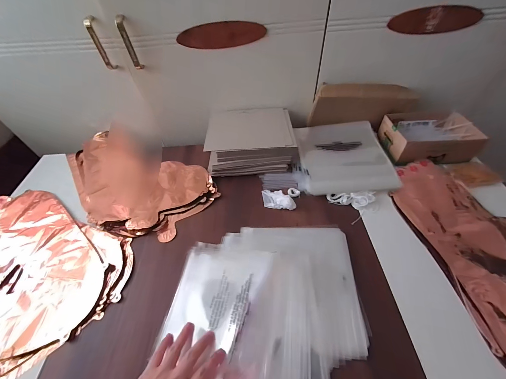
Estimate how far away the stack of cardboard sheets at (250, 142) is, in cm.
59.8
